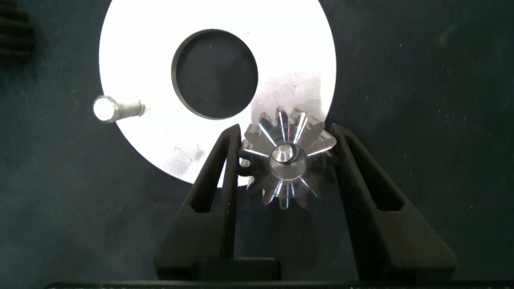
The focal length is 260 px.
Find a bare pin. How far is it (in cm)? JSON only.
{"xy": [106, 107], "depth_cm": 12.8}
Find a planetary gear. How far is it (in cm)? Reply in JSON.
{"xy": [285, 160], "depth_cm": 10.2}
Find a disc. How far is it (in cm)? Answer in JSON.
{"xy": [144, 48], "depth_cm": 14.6}
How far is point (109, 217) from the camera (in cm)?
18.4
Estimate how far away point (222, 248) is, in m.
0.069
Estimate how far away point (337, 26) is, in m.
0.142
